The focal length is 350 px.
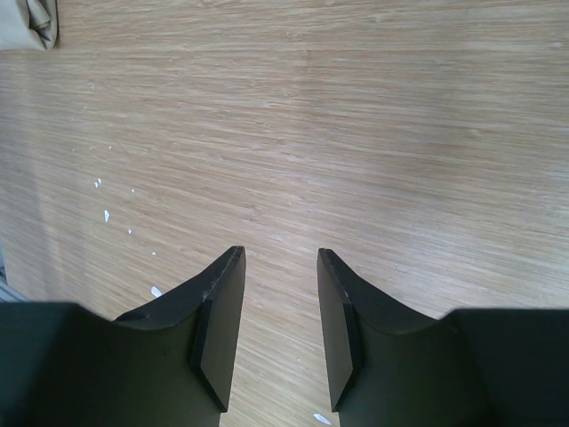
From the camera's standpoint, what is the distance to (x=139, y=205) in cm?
40.3

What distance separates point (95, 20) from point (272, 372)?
419 millimetres

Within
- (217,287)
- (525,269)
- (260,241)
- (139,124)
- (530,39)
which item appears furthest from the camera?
(139,124)

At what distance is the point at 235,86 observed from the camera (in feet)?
0.983

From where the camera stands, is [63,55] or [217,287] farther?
[63,55]

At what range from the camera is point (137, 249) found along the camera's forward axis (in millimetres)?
423

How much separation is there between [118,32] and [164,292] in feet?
0.949

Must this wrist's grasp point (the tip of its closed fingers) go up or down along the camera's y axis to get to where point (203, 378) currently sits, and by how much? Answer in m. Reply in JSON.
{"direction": "down", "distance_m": 0.019}

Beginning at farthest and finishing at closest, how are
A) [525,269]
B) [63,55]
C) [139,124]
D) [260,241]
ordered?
[63,55], [139,124], [260,241], [525,269]

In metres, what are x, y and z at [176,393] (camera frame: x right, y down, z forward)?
(-0.021, 0.034, 0.065)

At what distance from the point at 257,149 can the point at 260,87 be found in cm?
5.0

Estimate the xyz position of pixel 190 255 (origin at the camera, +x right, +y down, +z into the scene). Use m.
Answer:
(-0.103, 0.046, 0.375)

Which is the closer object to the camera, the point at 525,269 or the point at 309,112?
the point at 525,269

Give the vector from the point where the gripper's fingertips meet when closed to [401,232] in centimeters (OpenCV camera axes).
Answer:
(8.7, -0.4, 10.3)

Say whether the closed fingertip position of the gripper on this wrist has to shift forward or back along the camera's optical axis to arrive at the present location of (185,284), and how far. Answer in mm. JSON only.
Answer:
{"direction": "back", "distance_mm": 51}

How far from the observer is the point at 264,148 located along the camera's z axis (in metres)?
0.297

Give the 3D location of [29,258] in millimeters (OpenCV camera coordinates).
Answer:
(-440, 78, 592)

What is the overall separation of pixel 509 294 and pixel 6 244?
0.770 m

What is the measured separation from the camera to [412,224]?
0.811 feet

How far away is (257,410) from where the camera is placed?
37.3 cm

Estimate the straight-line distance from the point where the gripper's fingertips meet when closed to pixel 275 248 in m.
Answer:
0.166

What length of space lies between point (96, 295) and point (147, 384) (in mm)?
520

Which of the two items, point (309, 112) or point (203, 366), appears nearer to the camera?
point (203, 366)

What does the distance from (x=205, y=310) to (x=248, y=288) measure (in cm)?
26.6

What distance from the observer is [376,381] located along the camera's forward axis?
6.2 centimetres

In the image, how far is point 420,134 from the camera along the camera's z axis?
9.12 inches

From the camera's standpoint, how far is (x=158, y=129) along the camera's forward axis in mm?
359
